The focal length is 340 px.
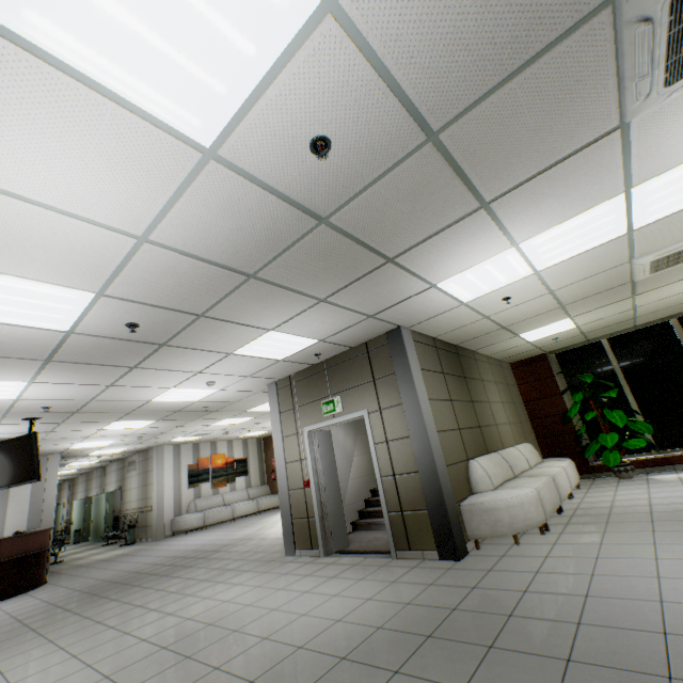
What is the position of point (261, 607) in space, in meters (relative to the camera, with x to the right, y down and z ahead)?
(-0.94, 3.14, 4.03)

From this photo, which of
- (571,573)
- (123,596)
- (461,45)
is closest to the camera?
(461,45)

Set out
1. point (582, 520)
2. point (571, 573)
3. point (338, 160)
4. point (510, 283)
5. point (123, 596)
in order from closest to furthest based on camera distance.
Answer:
1. point (338, 160)
2. point (571, 573)
3. point (510, 283)
4. point (582, 520)
5. point (123, 596)

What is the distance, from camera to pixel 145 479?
1353cm

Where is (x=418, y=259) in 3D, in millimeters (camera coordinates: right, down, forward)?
(827, -872, 3648)

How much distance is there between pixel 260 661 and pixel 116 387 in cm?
477

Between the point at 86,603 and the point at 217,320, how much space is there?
5523 mm

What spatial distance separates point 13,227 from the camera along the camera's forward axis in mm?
2320

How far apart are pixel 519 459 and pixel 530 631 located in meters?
4.87

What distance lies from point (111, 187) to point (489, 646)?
13.4 feet

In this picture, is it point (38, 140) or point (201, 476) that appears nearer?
point (38, 140)

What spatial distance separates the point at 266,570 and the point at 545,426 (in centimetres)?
785

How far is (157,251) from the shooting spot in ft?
9.17

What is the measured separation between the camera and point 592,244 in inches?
158

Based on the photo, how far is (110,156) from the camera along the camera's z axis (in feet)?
6.45

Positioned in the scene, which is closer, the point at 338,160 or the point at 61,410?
the point at 338,160

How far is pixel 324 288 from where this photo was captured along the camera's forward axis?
12.7 ft

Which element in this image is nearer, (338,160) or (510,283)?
(338,160)

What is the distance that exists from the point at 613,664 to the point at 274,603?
3.38m

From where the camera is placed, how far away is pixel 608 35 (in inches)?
71.9

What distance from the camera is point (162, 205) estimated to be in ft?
7.76

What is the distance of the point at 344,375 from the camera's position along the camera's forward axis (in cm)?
609

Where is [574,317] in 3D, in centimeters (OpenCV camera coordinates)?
(461, -47, 675)
